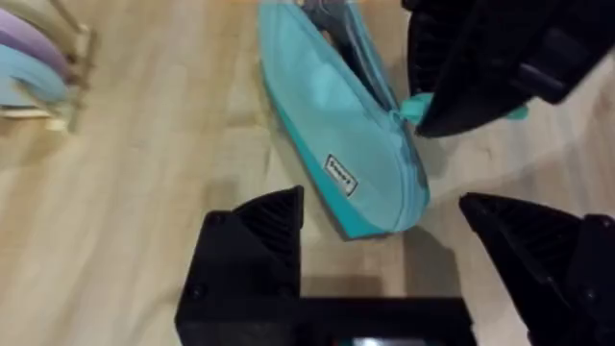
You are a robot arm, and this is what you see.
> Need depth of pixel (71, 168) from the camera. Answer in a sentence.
The range from the camera to pixel (71, 168) is 12.7 inches.
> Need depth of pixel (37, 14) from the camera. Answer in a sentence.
The range from the camera to pixel (37, 14) is 11.5 inches.
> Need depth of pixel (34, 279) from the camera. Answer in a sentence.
The range from the camera to pixel (34, 279) is 11.1 inches.
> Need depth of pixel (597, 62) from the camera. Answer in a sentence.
The range from the camera to pixel (597, 62) is 4.7 inches.
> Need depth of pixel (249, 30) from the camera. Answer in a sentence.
The range from the camera to pixel (249, 30) is 15.5 inches.
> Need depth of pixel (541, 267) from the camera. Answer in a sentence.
The range from the camera to pixel (541, 267) is 6.3 inches.
